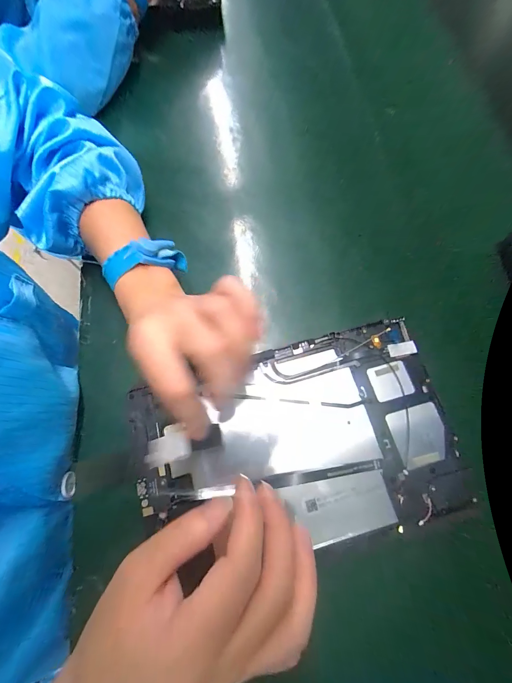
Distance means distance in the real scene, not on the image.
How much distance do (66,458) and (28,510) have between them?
0.04 meters

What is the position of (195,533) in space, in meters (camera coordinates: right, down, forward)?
(-0.033, 0.103, 0.156)

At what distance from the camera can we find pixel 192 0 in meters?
0.42

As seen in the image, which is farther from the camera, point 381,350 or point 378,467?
point 381,350

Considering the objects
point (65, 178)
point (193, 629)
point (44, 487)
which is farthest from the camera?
point (65, 178)

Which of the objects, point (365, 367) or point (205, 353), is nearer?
point (205, 353)

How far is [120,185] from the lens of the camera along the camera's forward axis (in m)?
0.26

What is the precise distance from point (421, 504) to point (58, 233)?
362 millimetres

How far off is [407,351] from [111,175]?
297 millimetres

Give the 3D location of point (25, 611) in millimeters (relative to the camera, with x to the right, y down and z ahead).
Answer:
(-145, 170, 182)

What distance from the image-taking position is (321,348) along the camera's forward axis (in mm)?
247

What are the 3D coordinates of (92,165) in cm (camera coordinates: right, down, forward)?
(-13.6, -14.7, 24.2)

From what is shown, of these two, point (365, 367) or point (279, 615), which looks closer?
point (279, 615)

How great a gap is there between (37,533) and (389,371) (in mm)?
285

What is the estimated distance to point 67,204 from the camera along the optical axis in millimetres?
240

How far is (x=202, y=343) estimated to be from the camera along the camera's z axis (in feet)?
0.52

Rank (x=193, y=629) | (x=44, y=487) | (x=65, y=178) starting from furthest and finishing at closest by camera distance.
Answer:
(x=65, y=178)
(x=44, y=487)
(x=193, y=629)

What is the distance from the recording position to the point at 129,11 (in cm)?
34.2

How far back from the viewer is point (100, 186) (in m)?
0.24

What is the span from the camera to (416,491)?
21.1 centimetres

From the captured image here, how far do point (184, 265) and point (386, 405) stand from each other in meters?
0.21

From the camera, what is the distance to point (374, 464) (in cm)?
21.9

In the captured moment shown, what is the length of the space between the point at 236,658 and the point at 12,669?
0.15 meters
